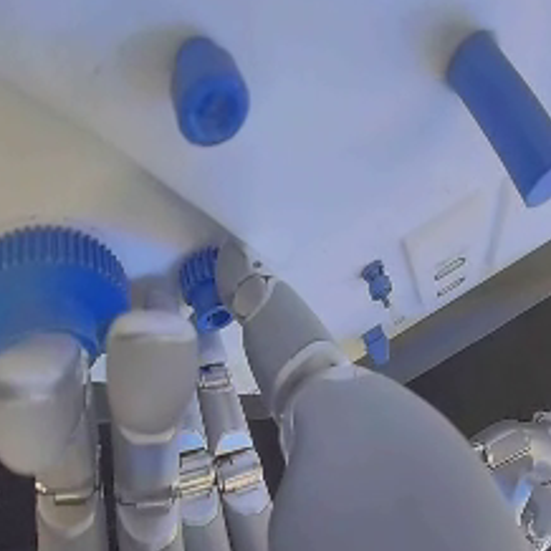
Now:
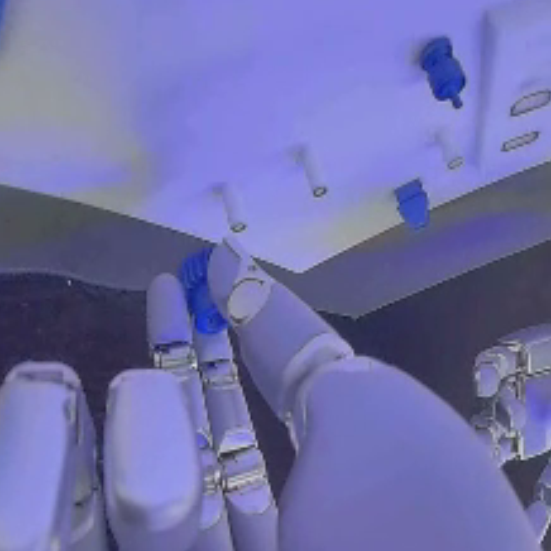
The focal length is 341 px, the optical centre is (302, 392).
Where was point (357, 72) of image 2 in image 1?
[319, 294]
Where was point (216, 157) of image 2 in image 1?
[228, 356]
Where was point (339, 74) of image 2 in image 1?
[307, 299]
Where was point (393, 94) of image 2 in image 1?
[346, 296]
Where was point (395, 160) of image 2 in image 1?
[356, 324]
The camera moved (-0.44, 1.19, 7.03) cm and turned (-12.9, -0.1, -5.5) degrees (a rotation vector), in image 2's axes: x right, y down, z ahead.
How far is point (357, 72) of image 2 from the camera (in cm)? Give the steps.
In image 1: (319, 294)
Lens distortion: too large to triangulate
Depth by eye ≈ 10.7 cm
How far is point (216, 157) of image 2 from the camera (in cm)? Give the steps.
In image 1: (228, 356)
Lens distortion: too large to triangulate
Depth by eye ≈ 13.1 cm
